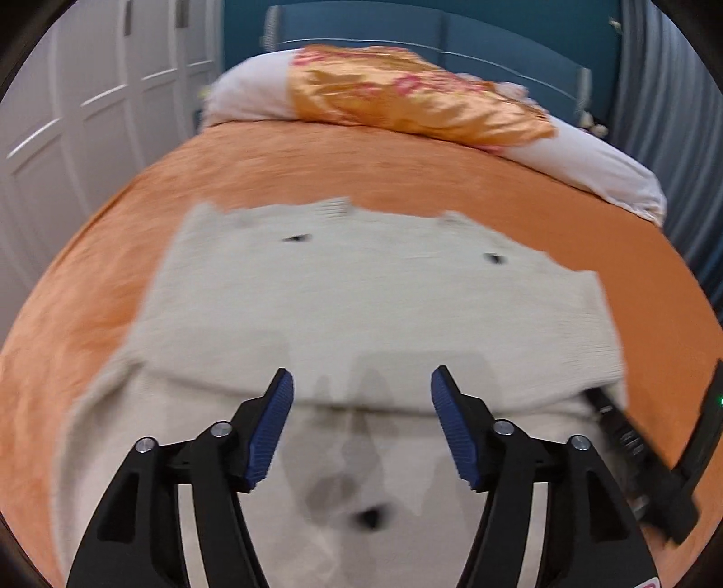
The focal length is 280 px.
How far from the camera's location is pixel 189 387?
0.557ft

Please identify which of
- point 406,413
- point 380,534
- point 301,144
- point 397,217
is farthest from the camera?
point 301,144

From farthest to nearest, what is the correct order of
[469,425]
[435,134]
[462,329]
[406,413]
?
[435,134] → [462,329] → [406,413] → [469,425]

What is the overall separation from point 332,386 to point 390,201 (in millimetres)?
279

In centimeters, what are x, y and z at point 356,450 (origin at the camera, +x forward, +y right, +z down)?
(15.7, -0.4, 9.0)

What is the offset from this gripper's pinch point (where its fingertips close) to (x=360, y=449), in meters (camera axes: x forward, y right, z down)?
(0.028, -0.001, 0.055)

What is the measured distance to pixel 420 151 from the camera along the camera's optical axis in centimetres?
53.6

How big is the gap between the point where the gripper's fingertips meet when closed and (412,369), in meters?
0.077

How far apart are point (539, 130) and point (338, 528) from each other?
2.770 feet

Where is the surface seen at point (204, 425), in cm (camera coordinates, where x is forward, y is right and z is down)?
(15.4, -10.6, 8.1)

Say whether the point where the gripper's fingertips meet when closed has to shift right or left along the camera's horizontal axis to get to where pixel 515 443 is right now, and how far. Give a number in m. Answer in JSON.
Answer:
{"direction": "right", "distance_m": 0.044}

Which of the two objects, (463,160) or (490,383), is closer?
(490,383)

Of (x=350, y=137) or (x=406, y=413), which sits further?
(x=350, y=137)

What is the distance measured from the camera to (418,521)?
5.03 inches

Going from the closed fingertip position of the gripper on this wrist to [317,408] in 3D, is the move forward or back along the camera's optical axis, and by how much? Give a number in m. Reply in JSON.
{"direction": "forward", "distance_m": 0.043}

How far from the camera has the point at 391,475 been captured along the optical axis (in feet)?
0.485

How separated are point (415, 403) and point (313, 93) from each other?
779 millimetres

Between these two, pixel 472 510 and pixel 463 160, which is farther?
pixel 463 160

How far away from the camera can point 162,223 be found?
315 millimetres

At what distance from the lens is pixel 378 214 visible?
33.1 centimetres

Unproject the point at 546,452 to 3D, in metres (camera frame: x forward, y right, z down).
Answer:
(0.065, 0.058, 0.046)

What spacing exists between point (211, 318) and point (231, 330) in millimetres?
24

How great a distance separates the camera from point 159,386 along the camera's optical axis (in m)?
0.164

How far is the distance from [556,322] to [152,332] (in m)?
0.376

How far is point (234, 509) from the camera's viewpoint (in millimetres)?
46

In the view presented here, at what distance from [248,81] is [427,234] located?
763 mm

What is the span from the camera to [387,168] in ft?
1.489
